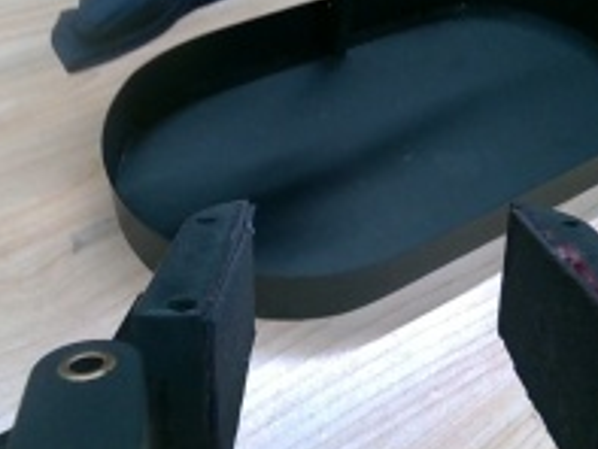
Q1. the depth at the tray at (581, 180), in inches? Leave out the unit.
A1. 11.5

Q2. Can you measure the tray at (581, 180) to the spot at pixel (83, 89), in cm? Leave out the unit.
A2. 24.4

